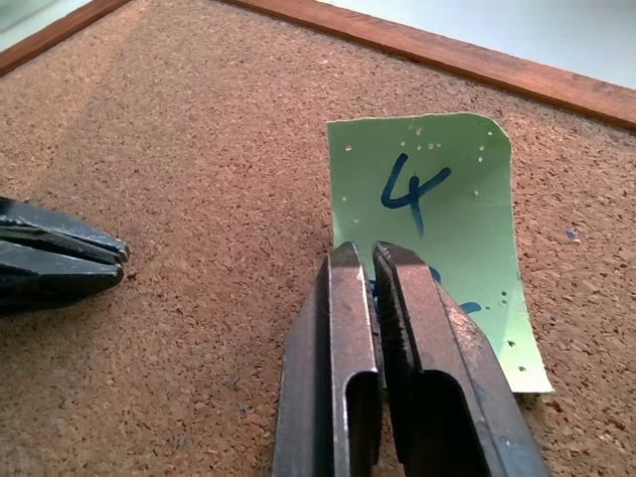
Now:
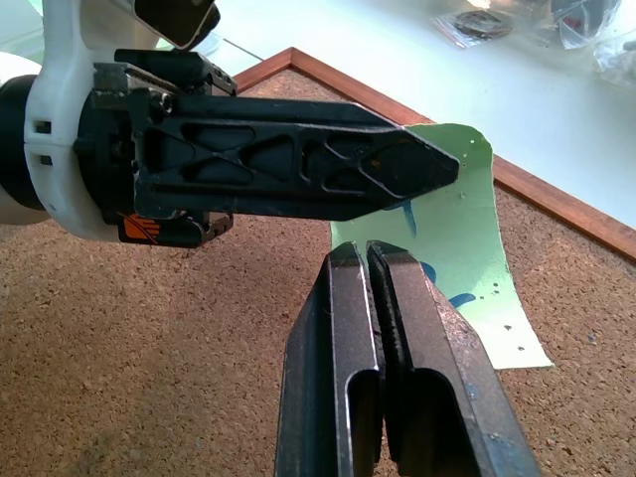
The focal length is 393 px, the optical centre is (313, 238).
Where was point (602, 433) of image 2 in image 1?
[604, 369]
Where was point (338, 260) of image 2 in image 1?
on the gripper
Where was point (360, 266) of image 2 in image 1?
on the gripper
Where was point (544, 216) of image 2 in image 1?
[489, 90]
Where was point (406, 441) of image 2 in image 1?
on the gripper
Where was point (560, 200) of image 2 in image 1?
[509, 66]
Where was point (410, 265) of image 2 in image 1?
on the gripper
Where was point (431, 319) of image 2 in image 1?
on the gripper
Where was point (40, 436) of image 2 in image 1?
out of view
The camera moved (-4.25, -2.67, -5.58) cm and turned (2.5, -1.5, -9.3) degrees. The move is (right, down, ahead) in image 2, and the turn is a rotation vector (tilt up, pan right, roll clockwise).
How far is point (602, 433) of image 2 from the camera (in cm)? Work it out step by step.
In image 1: (604, 369)
Lens distortion: small
Corrected for the turn = (604, 369) rotated by (-2.5, 1.5, 9.3) degrees = (598, 439)
Shift in y = 439 − 433 = 6 px, too small to triangulate
Depth ≈ 14.5 cm
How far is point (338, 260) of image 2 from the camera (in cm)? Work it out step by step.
In image 1: it moves with the camera, so can't triangulate
Depth ≈ 8.0 cm
